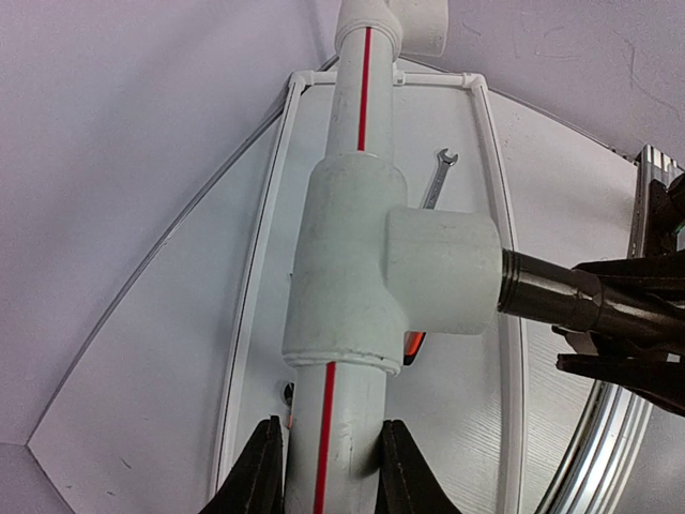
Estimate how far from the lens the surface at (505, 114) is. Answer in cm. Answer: Around 64.8 cm.
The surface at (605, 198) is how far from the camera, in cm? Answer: Around 54.0 cm.
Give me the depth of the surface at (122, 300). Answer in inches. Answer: Around 21.6 in.
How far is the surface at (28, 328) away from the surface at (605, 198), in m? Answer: Around 0.998 m.
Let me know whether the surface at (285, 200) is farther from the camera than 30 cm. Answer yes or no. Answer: Yes.
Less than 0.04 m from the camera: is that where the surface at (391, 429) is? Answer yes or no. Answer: No.
